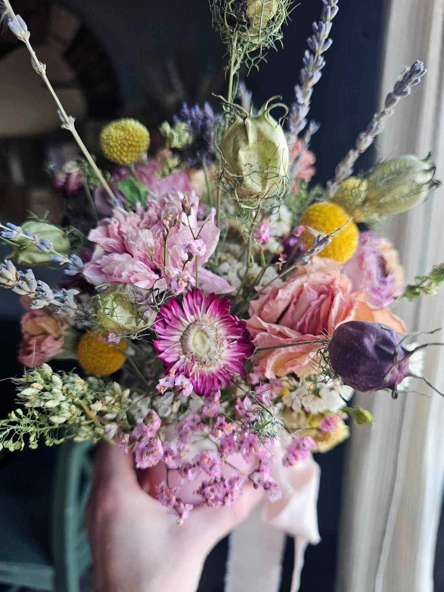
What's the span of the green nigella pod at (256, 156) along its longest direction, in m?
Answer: approximately 0.039 meters
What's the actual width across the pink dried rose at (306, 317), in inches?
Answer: approximately 2.0 inches
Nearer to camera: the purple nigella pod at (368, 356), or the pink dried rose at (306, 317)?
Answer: the purple nigella pod
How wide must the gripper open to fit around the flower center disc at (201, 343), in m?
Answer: approximately 0.019 meters
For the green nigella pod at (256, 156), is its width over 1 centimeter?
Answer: yes
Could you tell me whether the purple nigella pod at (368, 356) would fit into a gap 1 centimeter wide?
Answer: no
